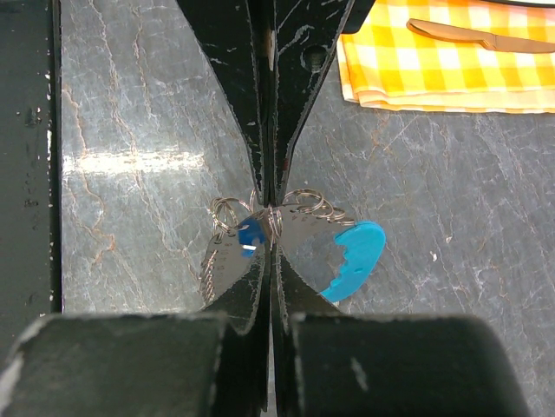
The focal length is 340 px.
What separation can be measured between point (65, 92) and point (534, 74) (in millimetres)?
504

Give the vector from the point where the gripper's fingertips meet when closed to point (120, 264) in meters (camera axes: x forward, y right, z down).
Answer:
(0.140, -0.131, 0.026)

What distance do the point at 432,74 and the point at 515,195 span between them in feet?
0.54

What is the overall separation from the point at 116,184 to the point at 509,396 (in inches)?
12.31

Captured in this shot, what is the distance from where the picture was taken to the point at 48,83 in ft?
0.96

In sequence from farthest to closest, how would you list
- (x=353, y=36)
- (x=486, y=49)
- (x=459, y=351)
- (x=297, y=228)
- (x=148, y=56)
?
(x=486, y=49)
(x=353, y=36)
(x=148, y=56)
(x=297, y=228)
(x=459, y=351)

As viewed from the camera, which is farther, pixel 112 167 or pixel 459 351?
pixel 112 167

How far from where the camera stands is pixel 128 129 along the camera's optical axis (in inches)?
11.93

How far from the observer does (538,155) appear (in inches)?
15.37

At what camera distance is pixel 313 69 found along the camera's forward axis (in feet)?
0.34

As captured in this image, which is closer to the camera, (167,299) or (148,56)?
(167,299)

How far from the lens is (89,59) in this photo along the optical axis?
0.996 feet

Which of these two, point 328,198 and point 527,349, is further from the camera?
point 527,349

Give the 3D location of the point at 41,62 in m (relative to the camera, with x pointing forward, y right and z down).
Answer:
(0.294, -0.206, -0.129)

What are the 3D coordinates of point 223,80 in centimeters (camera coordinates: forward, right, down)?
(10.9, -1.7, -4.2)

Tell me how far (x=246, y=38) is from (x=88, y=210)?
251mm

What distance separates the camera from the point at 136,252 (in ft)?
0.96

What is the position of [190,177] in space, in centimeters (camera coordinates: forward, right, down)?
(30.9, -7.8, -2.9)

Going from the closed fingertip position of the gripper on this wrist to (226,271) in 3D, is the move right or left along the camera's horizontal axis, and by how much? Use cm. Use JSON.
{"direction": "left", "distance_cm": 2.8}

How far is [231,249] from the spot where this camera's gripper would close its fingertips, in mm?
47

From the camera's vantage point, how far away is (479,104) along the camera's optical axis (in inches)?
14.73

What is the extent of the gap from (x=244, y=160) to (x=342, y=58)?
149mm

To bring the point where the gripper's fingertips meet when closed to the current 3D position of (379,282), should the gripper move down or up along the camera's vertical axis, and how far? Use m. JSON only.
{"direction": "down", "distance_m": 0.051}

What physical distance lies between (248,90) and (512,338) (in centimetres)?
39.7

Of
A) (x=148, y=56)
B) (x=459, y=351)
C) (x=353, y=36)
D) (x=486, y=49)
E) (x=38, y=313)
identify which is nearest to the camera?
(x=459, y=351)

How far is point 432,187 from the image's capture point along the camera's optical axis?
357mm

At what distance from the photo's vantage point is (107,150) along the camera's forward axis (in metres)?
0.30
